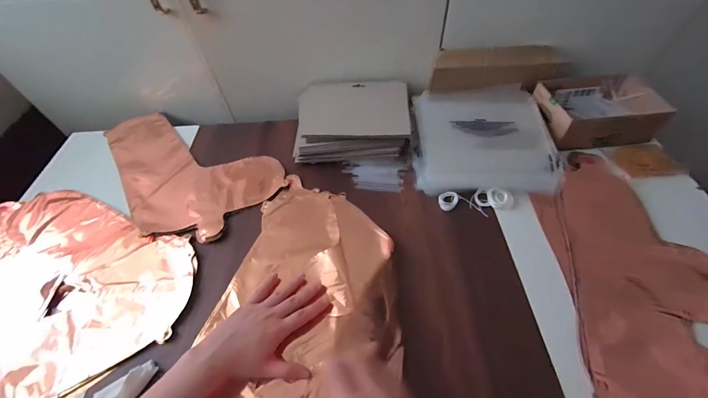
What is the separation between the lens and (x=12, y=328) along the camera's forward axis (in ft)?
1.35

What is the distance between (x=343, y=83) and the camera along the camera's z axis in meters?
0.65

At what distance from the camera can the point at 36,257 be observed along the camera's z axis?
0.48 meters

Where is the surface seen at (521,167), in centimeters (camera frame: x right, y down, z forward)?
(27.6, -5.1, 50.5)

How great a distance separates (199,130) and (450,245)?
57.2cm

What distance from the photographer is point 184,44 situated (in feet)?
2.44

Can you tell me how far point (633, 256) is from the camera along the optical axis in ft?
1.46

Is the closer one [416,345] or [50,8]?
[416,345]

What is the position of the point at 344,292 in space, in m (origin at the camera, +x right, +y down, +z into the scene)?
(-0.013, 0.129, 0.421)

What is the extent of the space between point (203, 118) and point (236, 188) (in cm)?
41.6

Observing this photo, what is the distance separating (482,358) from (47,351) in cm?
55.2

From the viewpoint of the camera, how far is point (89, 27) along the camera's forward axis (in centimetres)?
82.0

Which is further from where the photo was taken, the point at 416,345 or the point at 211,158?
the point at 211,158

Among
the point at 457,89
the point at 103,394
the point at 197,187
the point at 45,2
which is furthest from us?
the point at 45,2

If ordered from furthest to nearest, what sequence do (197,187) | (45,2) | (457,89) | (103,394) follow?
(45,2) > (457,89) > (197,187) > (103,394)

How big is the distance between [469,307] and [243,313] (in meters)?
0.30

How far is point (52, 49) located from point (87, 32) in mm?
93

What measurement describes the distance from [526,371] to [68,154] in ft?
2.99

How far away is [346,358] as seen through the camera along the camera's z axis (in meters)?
0.27

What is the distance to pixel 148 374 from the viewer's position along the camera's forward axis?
372 mm

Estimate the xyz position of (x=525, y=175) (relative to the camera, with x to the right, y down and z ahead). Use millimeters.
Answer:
(280, -39, 500)

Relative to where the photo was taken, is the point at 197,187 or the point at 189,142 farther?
the point at 189,142

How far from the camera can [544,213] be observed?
1.576 ft
